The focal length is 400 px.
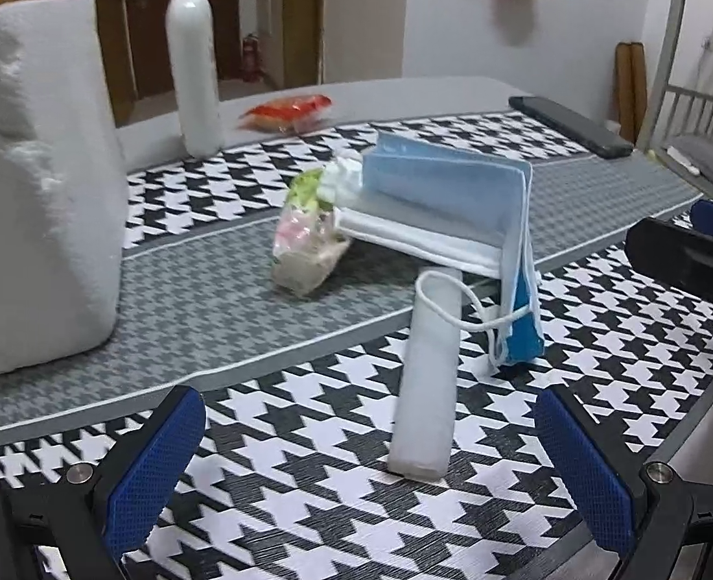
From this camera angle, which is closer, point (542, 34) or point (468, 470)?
point (468, 470)

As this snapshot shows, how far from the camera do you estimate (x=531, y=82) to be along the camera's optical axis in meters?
1.461

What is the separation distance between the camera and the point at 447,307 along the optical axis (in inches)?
7.21

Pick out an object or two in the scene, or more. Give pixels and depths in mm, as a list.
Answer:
- white foam strip (424, 391): 147 mm
- tissue packet (308, 242): 188 mm

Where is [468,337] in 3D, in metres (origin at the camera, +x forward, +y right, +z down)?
(0.181, 0.052, 0.022)

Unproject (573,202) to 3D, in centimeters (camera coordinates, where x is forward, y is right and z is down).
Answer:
(27.7, 17.2, -6.8)

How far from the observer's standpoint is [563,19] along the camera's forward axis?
1283mm

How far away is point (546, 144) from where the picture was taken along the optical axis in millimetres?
364

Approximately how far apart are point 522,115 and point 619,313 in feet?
1.085

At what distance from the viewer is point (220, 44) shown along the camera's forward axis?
2.974 meters

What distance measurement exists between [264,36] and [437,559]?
3.592 meters

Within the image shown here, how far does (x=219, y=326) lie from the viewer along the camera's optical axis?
18.3 cm

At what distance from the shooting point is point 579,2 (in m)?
1.241

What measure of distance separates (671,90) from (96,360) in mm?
1590

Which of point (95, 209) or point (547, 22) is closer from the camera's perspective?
point (95, 209)

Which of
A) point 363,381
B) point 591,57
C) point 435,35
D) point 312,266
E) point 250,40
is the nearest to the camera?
point 363,381

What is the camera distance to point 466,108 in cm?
42.6

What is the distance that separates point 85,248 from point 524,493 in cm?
20.7
